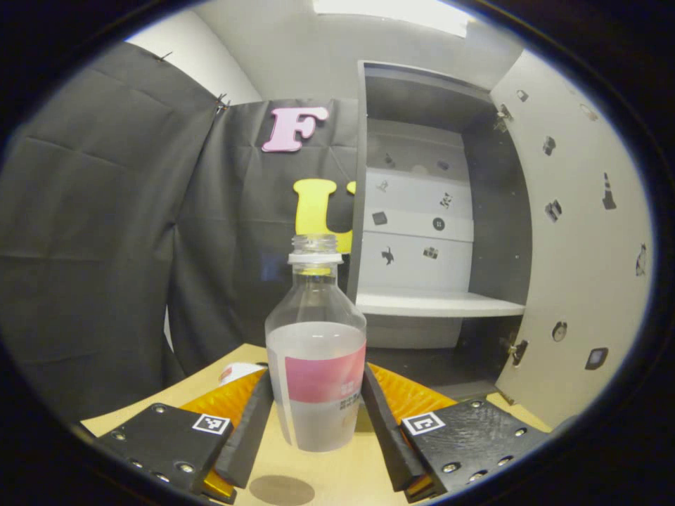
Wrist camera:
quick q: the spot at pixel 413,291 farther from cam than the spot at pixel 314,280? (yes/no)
yes

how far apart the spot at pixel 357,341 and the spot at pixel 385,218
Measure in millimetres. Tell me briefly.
Approximately 755mm.

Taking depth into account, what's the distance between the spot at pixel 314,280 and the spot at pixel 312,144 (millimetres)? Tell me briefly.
They're about 1261mm apart.

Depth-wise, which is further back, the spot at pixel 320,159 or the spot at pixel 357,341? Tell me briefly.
The spot at pixel 320,159 is more distant.

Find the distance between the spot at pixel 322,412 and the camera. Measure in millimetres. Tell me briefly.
It's about 96mm away.

